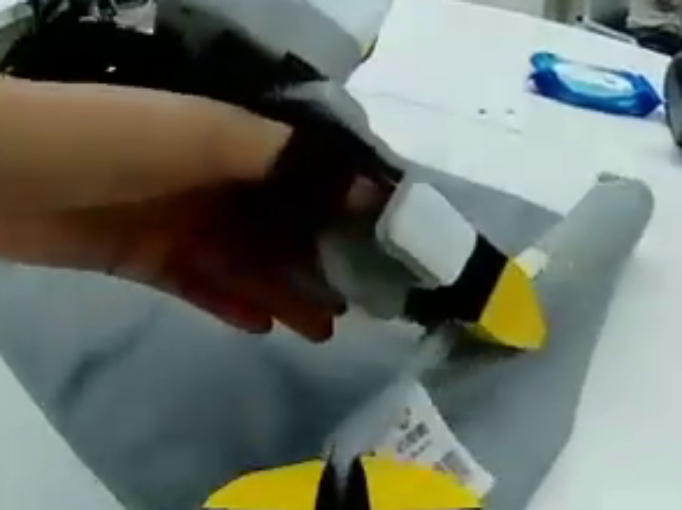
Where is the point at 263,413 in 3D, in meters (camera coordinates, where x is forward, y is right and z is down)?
(0.238, -0.039, 0.081)

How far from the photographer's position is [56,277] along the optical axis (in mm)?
312

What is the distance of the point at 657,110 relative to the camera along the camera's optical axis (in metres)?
0.556

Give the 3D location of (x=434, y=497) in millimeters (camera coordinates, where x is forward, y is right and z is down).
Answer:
(89, 19, 49)

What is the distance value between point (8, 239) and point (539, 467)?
229mm

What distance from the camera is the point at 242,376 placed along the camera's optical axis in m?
0.255

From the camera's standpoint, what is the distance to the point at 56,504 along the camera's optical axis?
19.0 cm

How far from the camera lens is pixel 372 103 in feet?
1.728

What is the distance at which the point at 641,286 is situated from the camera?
0.305 meters

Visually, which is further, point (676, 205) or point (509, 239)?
point (676, 205)

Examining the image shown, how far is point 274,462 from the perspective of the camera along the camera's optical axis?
0.216 metres

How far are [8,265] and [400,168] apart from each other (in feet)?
1.086

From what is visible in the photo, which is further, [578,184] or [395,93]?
[395,93]

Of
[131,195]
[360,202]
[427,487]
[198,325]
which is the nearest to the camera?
[427,487]

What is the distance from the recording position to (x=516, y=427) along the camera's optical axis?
0.649 feet

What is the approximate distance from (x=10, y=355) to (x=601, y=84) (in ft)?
2.239

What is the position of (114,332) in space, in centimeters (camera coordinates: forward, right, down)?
(27.5, -13.7, 4.8)

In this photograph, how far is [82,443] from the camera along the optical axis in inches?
8.56

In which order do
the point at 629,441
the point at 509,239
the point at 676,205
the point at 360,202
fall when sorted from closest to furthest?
the point at 360,202 → the point at 629,441 → the point at 509,239 → the point at 676,205

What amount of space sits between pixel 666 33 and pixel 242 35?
88.46 inches

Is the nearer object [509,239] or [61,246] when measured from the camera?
[61,246]

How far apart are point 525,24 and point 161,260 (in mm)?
944

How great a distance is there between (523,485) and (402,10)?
3.042 feet
